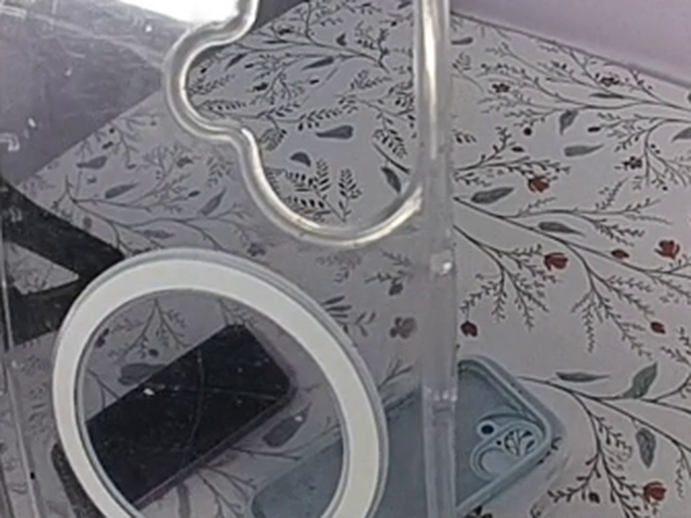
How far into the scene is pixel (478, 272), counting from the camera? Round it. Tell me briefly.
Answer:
Pixel (478, 272) sits about 43 cm away.
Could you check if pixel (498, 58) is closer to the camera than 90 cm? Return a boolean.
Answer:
True
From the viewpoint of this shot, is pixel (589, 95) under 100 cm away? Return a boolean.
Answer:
True
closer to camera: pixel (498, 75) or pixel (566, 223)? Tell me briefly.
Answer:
The closer one is pixel (566, 223).
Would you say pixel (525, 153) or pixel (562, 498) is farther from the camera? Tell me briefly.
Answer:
Pixel (525, 153) is farther.
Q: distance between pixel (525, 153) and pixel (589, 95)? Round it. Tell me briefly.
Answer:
About 9 cm, straight-line.
